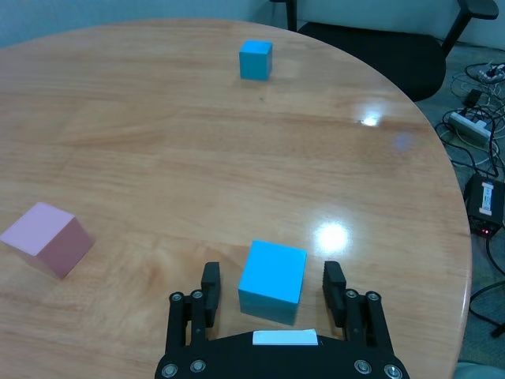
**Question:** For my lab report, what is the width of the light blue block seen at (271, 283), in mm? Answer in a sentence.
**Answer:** The span of the light blue block seen at (271, 283) from edge to edge is 29 millimetres.

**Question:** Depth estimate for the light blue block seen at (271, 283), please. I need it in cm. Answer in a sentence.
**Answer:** From the viewpoint of this photo, the light blue block seen at (271, 283) is 15.1 centimetres away.

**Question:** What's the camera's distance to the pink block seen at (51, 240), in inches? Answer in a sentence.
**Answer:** The range from the camera to the pink block seen at (51, 240) is 6.8 inches.

